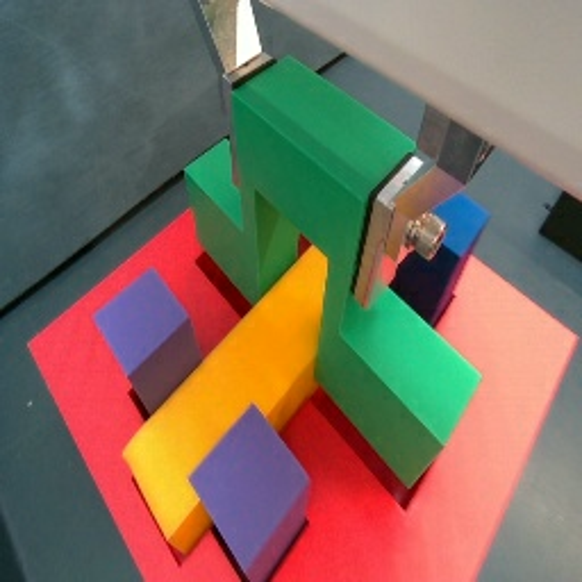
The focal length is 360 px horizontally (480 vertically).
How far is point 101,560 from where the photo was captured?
8.02 inches

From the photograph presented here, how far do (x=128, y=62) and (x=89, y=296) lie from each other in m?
0.183

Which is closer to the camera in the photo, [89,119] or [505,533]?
[505,533]

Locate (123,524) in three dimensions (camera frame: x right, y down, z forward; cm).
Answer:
(-7.4, 8.0, 16.3)

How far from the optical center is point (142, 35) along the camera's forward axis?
32.1 cm

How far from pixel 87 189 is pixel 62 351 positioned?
0.141 m

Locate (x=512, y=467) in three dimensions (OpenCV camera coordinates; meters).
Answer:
(0.113, 0.064, 0.174)

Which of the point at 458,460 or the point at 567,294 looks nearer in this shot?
the point at 458,460

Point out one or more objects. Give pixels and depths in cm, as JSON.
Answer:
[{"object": "yellow bar", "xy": [237, 385], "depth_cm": 16.7}, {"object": "red board", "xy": [73, 348], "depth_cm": 20.5}]

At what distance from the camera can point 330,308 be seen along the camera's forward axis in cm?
14.3

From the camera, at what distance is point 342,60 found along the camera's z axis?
1.474 ft

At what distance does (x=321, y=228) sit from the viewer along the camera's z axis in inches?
4.91

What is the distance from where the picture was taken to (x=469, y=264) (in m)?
0.231

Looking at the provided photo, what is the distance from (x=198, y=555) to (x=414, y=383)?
110mm

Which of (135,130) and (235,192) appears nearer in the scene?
(235,192)

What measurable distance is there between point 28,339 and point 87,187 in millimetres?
104

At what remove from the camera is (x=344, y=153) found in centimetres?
11.4

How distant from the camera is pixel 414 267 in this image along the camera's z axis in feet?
0.613
